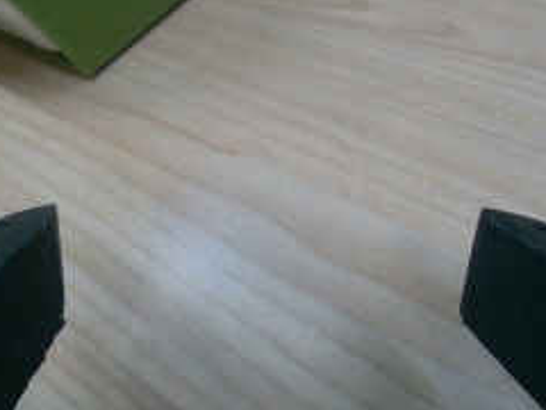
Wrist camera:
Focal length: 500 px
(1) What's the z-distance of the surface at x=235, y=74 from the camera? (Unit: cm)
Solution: 18 centimetres
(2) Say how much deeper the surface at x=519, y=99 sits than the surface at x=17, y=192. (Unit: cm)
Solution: 3 centimetres
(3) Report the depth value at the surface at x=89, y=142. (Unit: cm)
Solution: 16 centimetres
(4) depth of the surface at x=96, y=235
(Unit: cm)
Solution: 13 centimetres
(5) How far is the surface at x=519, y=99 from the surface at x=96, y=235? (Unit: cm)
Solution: 14 centimetres
